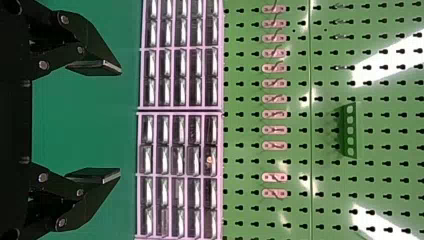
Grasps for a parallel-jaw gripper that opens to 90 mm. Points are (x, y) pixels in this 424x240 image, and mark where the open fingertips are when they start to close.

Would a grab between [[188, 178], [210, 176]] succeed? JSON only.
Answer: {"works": false, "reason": "misses"}

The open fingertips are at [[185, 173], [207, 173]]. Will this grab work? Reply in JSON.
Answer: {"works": true}

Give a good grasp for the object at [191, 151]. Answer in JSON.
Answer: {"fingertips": [[194, 142], [196, 178]]}

